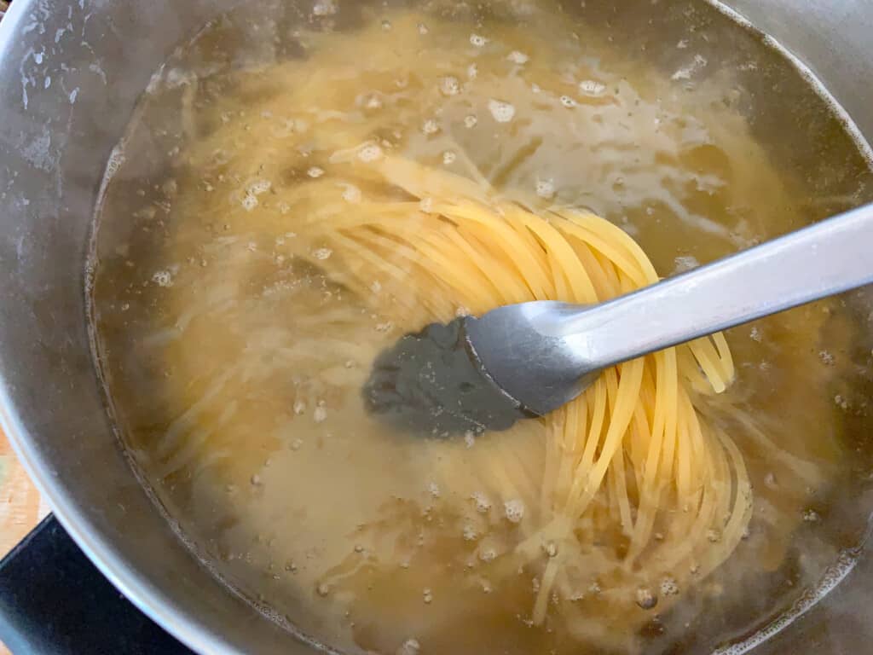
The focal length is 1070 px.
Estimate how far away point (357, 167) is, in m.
0.342
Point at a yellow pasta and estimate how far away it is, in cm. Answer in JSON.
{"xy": [594, 432], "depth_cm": 31.7}
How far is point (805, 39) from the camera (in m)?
0.369
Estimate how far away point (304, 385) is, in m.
0.321
